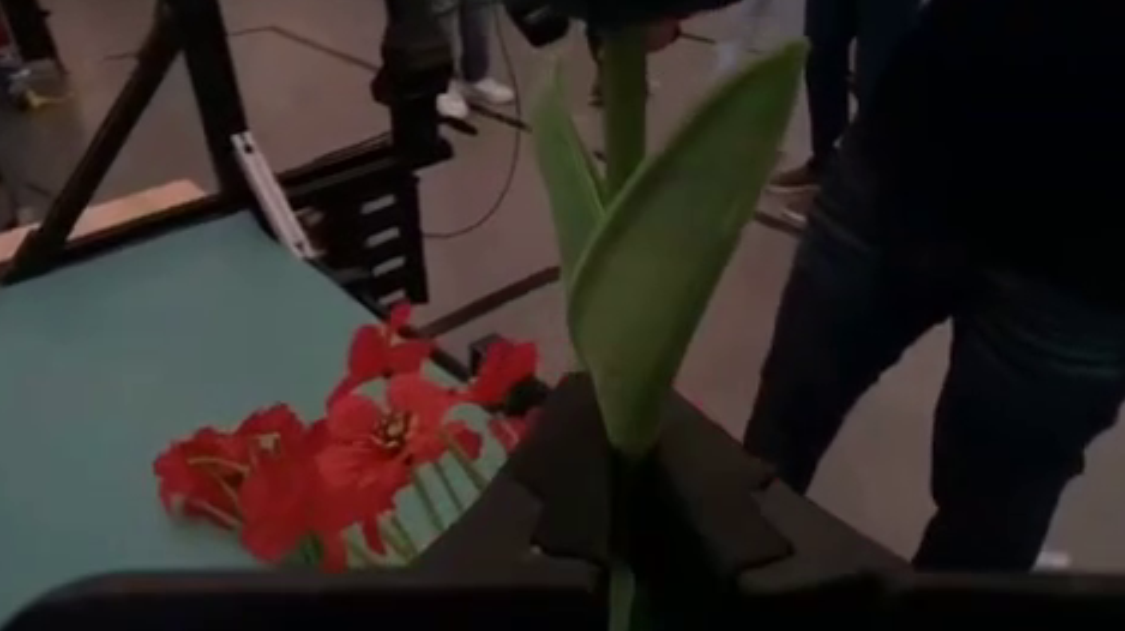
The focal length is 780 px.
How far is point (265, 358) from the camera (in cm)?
64.9
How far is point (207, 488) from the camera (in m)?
0.50
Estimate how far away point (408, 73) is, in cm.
94.3
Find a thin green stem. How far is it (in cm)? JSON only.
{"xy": [622, 63], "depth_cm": 8.5}
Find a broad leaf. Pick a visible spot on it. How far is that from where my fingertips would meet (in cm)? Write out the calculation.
Where the fingertips would meet: pixel (626, 418), depth ~ 11.0 cm
Broad leaf: pixel (670, 236), depth ~ 8.3 cm
Ahead = object depth - fingertip depth = 8.3 - 11.0 = -2.7 cm
Right of the fingertips ~ 0.2 cm
Down from the fingertips ~ -2.4 cm
Distance = sqrt(ahead**2 + right**2 + down**2) = sqrt((-2.7)**2 + 0.2**2 + (-2.4)**2) = 3.6 cm
